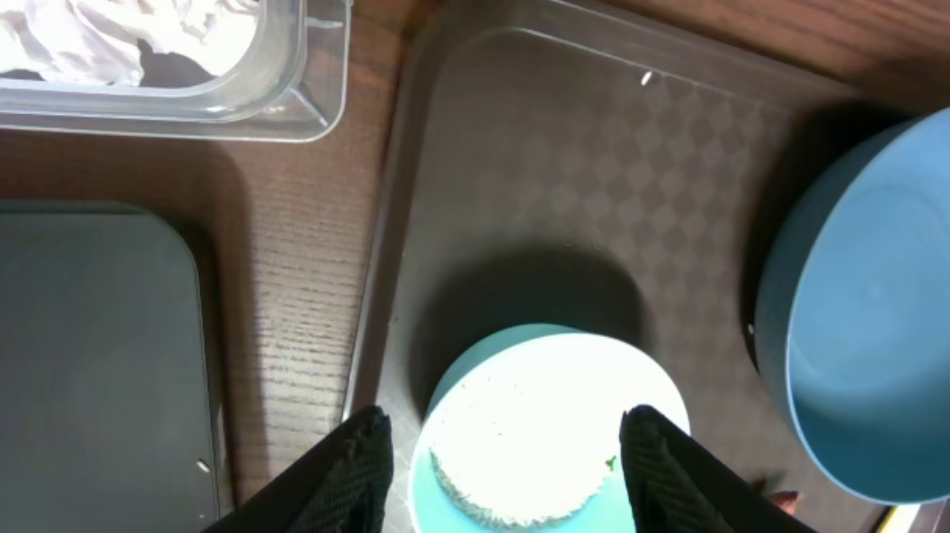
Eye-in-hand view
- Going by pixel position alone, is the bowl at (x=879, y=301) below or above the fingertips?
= above
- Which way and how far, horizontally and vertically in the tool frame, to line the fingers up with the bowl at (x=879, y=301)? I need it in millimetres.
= right by 217, down by 80
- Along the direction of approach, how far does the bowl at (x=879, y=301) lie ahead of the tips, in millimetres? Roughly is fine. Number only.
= 177
